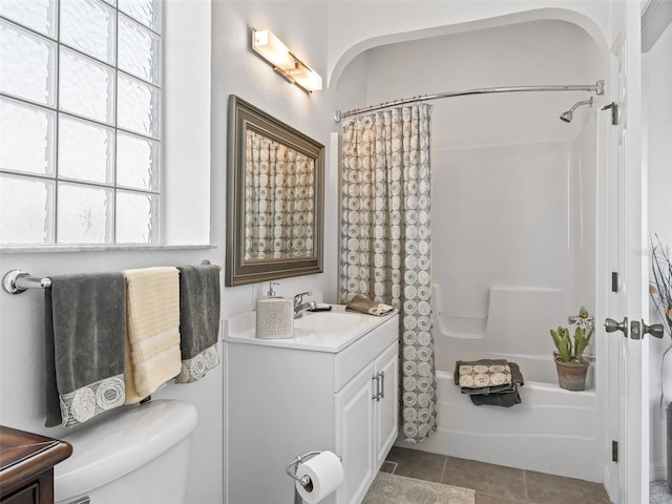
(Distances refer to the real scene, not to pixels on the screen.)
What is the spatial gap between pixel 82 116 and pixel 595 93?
98.5 inches

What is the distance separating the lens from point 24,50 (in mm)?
1131

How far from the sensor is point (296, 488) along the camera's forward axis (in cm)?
139

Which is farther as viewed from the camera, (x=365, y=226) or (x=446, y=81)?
(x=446, y=81)

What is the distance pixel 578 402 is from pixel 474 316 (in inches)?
40.4

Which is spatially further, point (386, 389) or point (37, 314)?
point (386, 389)

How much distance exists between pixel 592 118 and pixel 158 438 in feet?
9.08

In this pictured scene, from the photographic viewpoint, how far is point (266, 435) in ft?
5.32

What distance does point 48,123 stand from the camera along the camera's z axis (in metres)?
1.19

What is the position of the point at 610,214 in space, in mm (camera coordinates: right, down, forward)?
(1350, -183, 2111)

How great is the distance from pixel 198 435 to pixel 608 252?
2.07 m

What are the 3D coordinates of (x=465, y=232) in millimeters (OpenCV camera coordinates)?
(977, -146, 3236)

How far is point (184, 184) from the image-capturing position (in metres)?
1.58

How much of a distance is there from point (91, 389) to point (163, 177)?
31.4 inches

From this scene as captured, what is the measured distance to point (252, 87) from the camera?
73.2 inches

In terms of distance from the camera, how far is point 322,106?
2541mm

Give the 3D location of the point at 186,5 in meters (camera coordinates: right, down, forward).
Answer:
(-0.55, -0.90, 1.57)

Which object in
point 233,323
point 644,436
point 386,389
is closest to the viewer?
point 644,436

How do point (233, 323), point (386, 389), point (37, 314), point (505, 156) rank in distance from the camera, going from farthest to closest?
point (505, 156), point (386, 389), point (233, 323), point (37, 314)

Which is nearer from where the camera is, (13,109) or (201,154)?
(13,109)

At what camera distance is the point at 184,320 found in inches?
53.7

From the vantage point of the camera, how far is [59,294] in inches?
38.6

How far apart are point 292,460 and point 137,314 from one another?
0.83 meters
